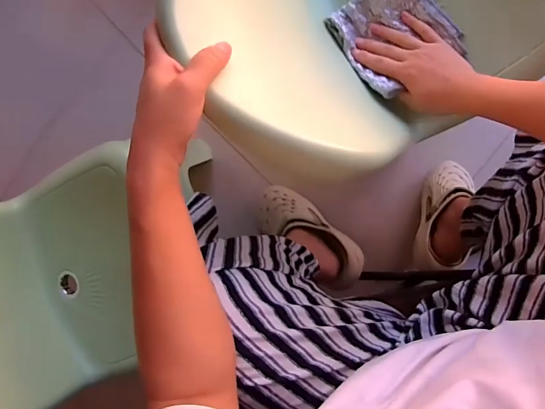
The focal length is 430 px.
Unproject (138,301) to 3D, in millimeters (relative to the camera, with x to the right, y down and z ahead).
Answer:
(-106, 78, 321)

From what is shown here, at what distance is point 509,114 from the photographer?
1.154 ft

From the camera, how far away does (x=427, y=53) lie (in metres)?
0.44

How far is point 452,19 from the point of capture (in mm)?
446

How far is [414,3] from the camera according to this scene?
0.46m

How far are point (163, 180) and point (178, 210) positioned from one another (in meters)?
0.03

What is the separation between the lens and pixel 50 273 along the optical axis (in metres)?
0.62

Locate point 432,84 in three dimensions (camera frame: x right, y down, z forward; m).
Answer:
(0.164, -0.122, 0.406)

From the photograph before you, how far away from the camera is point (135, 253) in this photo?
1.040ft

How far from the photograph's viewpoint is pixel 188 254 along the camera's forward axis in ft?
1.06

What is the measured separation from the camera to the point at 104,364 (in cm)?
60.4

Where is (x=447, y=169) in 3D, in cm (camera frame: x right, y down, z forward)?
(32.5, -6.0, 75.2)

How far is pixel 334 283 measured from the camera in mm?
695
